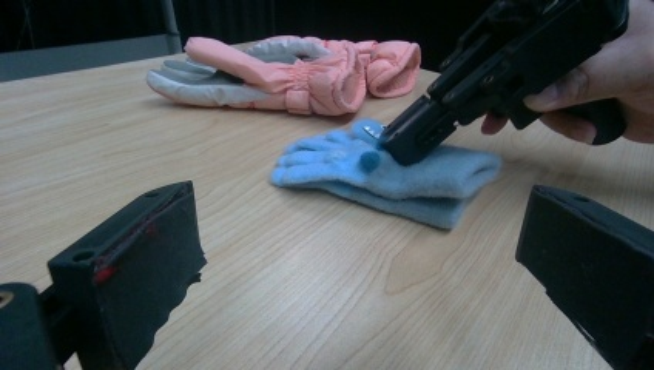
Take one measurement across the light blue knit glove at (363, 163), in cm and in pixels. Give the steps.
True span: about 12.8 cm
Edge pixels: (293, 145), (476, 192)
Apparent span = sqrt((476 - 293)^2 + (192 - 145)^2) = 189 px
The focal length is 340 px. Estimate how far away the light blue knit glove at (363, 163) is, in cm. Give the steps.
Distance from the camera = focal length * true span / apparent span = 340 * 12.8 / 189 = 23.0 cm
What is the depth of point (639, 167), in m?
0.270
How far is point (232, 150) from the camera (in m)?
0.267
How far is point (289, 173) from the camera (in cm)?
22.2
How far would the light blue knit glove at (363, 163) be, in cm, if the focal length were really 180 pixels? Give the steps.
Distance from the camera = focal length * true span / apparent span = 180 * 12.8 / 189 = 12.2 cm
